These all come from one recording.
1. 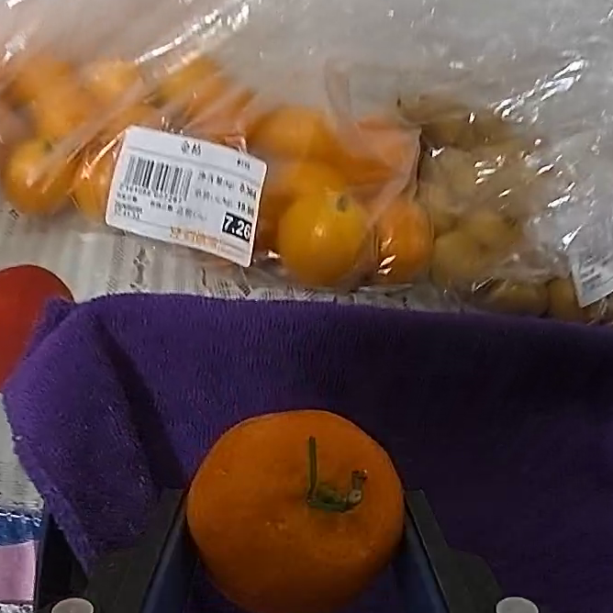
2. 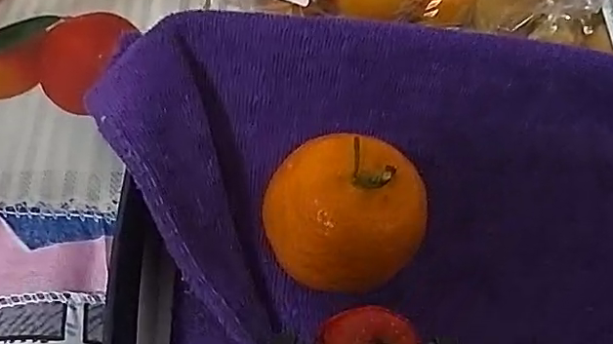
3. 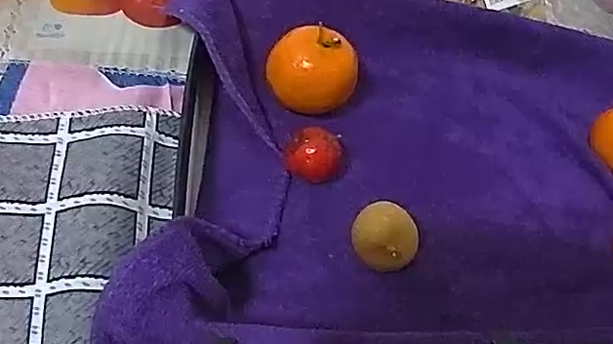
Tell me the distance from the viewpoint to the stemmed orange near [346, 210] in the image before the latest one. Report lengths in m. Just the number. 0.144
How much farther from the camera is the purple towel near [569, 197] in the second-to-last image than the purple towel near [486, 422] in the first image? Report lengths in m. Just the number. 0.029
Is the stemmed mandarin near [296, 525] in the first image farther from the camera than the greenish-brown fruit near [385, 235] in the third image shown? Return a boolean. false
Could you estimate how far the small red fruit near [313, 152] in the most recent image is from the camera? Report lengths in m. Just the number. 0.253
